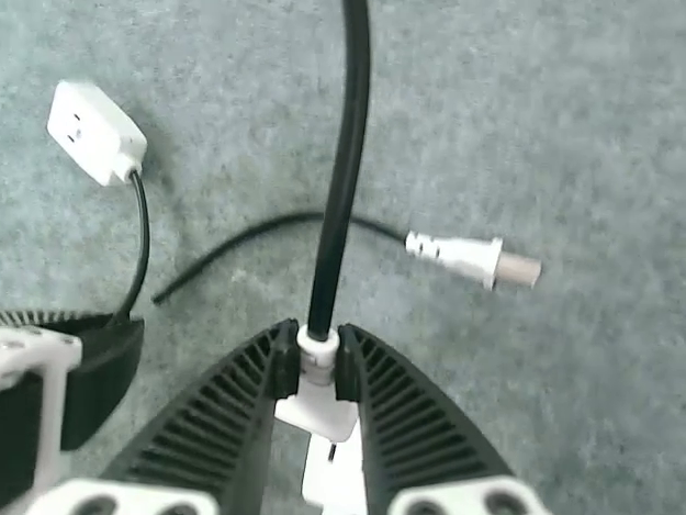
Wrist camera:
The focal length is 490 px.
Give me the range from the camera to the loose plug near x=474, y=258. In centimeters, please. About 19.2 cm
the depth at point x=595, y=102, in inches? About 9.2 in
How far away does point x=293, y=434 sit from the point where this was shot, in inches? About 7.7 in
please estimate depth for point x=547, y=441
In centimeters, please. About 18.3 cm
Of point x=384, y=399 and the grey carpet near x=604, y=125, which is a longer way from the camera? The grey carpet near x=604, y=125
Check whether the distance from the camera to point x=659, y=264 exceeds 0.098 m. Yes
